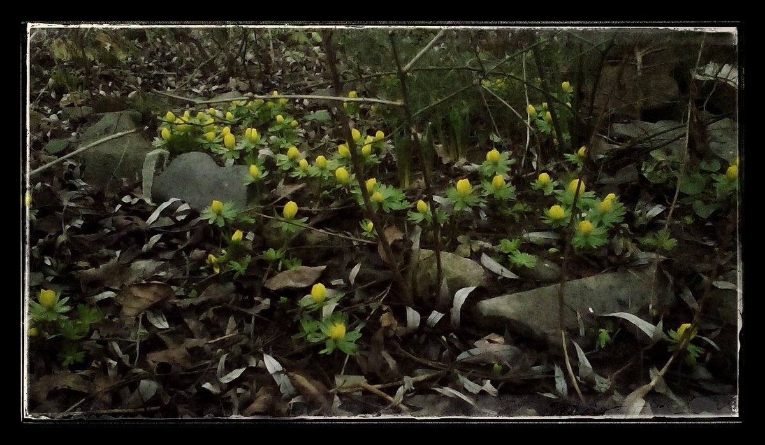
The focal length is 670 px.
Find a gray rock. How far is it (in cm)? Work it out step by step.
Location: (577, 298)
Opposite edges: (479, 321), (667, 286)
Size in the image = sqrt((667 - 479)^2 + (321 - 286)^2) = 191 px
Real size: about 28.0 cm
Depth = focal length * real size / size in the image = 670 * 28.0 / 191 = 98.2 cm
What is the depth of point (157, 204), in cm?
100.0
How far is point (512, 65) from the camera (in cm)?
100.5
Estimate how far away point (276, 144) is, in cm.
104.0
